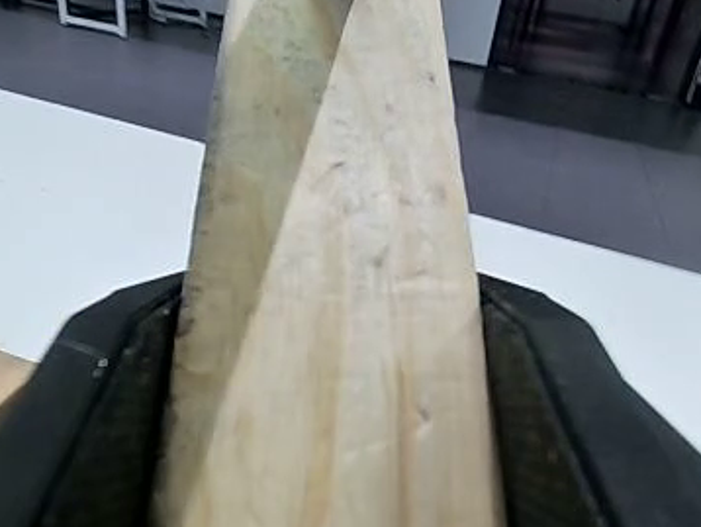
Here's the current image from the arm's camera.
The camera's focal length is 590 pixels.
**Question:** What is the depth value of the spot at pixel (470, 251), in cm?
**Answer:** 8.7 cm

**Question:** Depth to the spot at pixel (386, 251), please. Measure in cm.
**Answer:** 8.5 cm

**Question:** need distance the spot at pixel (343, 431) to the spot at pixel (361, 310)
Measure in cm.
**Answer:** 1.6 cm

